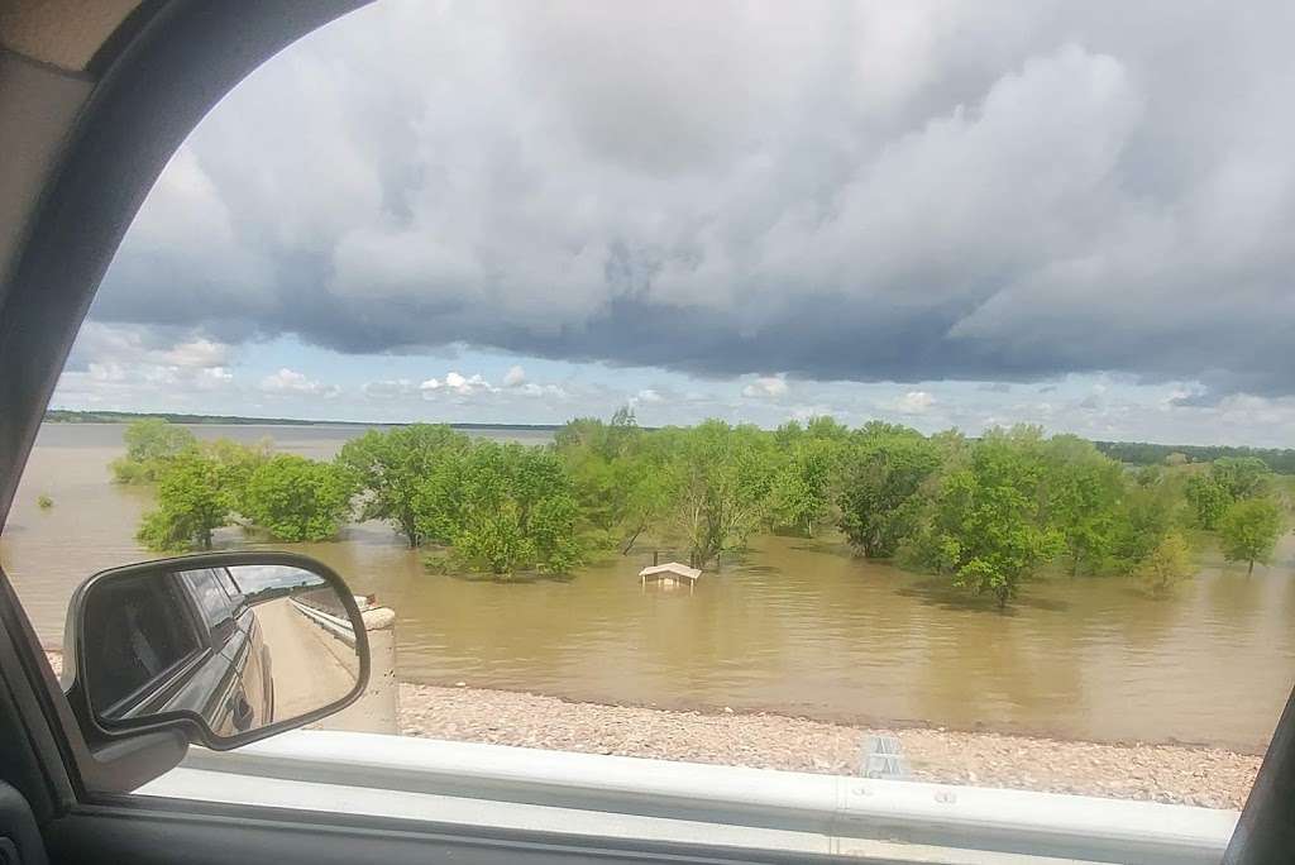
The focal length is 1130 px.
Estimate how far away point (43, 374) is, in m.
0.856
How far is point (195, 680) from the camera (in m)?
0.923
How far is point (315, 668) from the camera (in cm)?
98.0
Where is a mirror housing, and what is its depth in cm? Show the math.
Location: (211, 648)
Edges: (63, 660), (367, 638)
Span in the image = sqrt((367 - 63)^2 + (660 - 638)^2) = 305 px
Physical span ≈ 25.0 cm
Distance from the camera = focal length * physical span / span in the image = 1130 * 25.0 / 305 = 92.6 cm
